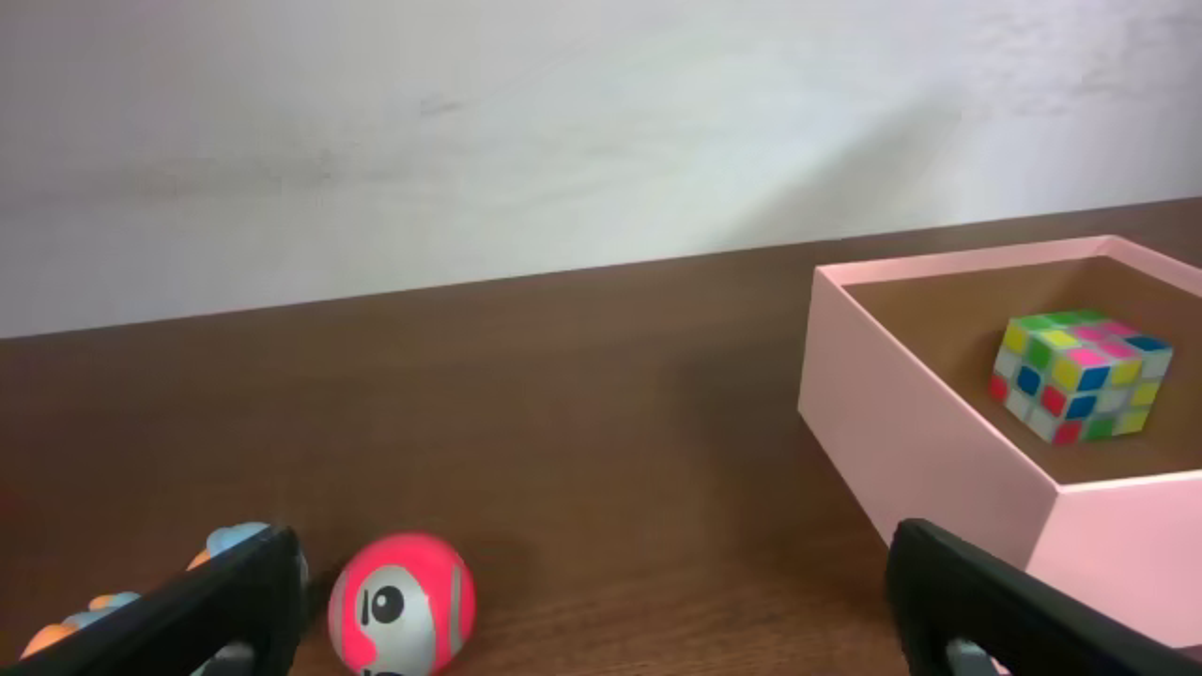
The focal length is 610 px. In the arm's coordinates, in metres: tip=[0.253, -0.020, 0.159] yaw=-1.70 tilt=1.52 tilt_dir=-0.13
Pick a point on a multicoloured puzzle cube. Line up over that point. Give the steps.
Multicoloured puzzle cube: at (1078, 367)
Where the gripper would land: below the picture
Error right in the picture ≈ 0.244 m
Error up in the picture ≈ 0.205 m
Picture right, in the arm's axes = (cos(yaw), sin(yaw)) = (cos(-1.70), sin(-1.70)) = (-0.129, -0.992)
Picture up, in the arm's axes = (-sin(yaw), cos(yaw)) = (0.992, -0.129)
Move = error right × picture right + error up × picture up = 0.244 × (-0.129, -0.992) + 0.205 × (0.992, -0.129) = (0.172, -0.268) m
Goal = tip + move = (0.253, -0.020) + (0.172, -0.268) = (0.425, -0.288) m
Length of the move = √(0.172² + (-0.268)²) = 0.318 m
Lined up to begin with (within 0.02 m)? 0.318 ≥ 0.02, so no
